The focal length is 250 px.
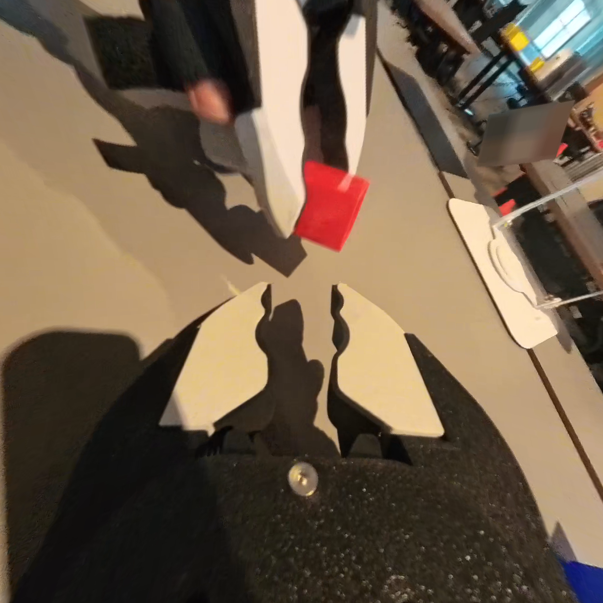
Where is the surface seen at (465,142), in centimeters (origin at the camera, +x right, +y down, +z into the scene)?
(221.9, -215.1, 341.4)

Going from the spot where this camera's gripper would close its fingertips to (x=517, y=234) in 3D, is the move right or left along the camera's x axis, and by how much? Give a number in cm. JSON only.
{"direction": "right", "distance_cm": 232.7}

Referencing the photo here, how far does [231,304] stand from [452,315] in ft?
0.833

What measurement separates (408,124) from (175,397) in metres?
0.515

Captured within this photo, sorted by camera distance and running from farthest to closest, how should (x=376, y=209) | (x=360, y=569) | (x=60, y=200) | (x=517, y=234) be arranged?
(x=517, y=234) > (x=376, y=209) > (x=60, y=200) > (x=360, y=569)

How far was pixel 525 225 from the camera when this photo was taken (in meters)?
1.535

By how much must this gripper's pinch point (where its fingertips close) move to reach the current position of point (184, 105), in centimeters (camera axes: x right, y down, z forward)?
(-9.2, -14.4, 5.7)

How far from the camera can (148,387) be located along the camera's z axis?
0.070m

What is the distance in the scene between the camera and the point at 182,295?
146mm

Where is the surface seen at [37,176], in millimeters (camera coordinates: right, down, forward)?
(-138, -65, 132)

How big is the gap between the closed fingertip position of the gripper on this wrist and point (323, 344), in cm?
5.7

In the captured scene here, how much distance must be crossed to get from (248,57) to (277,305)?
123mm

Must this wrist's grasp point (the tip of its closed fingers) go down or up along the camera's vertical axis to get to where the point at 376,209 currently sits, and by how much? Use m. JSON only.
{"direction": "up", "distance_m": 0.090}

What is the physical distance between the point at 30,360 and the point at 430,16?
2621 millimetres

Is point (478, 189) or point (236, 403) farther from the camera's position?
point (478, 189)

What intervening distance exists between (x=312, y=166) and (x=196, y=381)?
0.389 feet

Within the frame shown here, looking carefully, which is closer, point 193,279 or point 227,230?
point 193,279

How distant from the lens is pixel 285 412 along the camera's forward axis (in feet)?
0.490

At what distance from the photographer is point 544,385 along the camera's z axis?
32.3cm

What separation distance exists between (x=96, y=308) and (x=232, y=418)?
105mm

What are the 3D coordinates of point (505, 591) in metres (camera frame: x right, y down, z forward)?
(0.030, 0.042, 0.037)

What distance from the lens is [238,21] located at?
0.081 m

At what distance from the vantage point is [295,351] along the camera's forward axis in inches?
6.59

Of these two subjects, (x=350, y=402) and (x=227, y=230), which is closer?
(x=350, y=402)

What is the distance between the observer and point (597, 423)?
34.5 cm

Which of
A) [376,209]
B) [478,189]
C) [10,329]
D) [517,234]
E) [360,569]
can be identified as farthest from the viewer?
[517,234]

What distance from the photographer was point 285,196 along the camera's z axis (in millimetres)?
118
